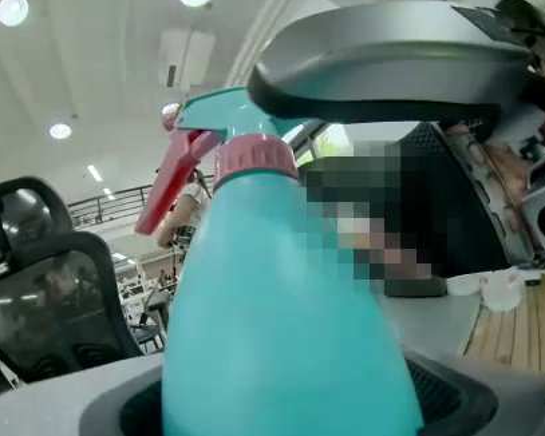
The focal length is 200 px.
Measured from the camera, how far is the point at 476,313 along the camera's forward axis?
86.9 centimetres

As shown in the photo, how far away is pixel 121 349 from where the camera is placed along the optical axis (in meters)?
0.412

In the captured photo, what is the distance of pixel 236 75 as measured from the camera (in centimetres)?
429.5

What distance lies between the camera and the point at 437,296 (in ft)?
4.210

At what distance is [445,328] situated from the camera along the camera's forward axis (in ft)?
2.959

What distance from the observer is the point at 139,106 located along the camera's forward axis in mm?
4610
